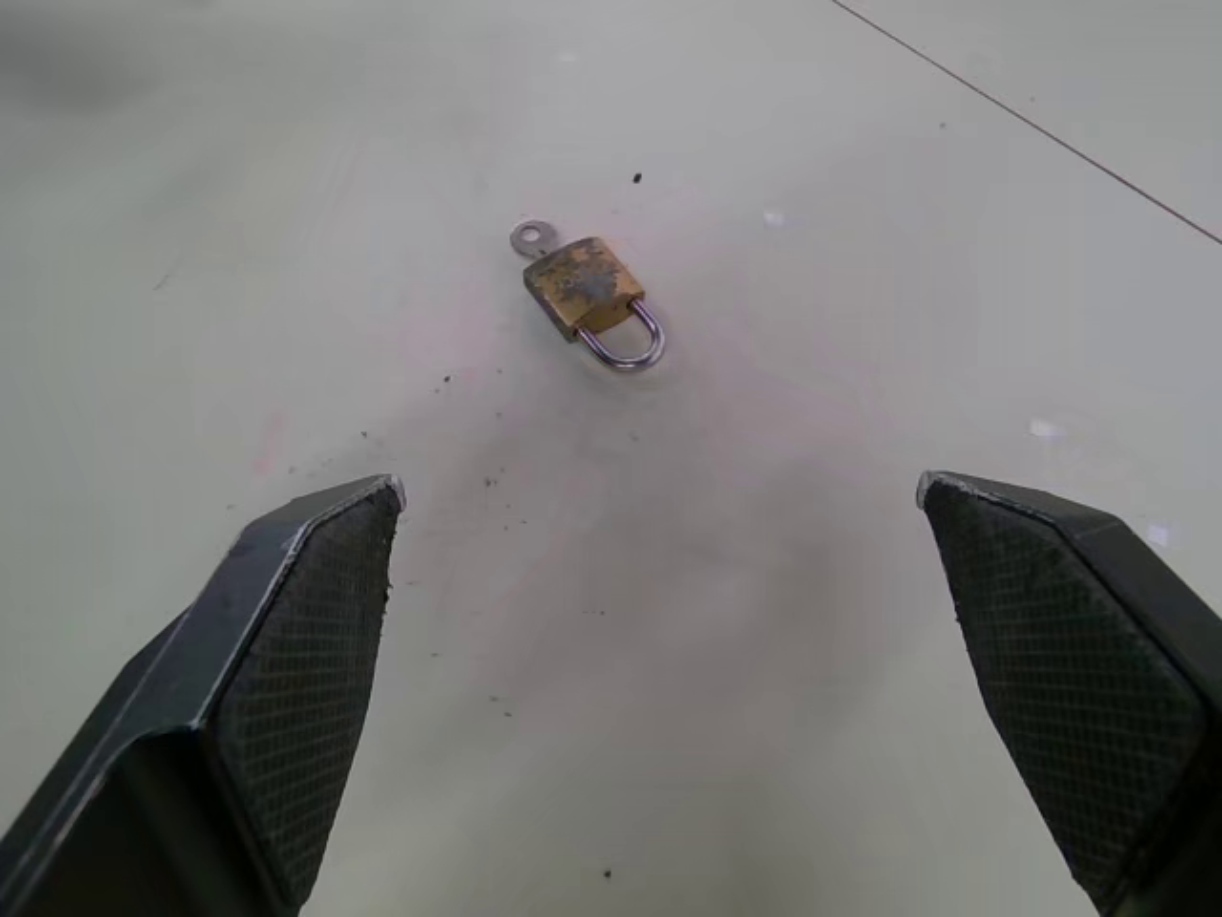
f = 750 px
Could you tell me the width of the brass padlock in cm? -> The estimated width of the brass padlock is 2.4 cm.
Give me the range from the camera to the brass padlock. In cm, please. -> The camera is separated from the brass padlock by 19.3 cm.
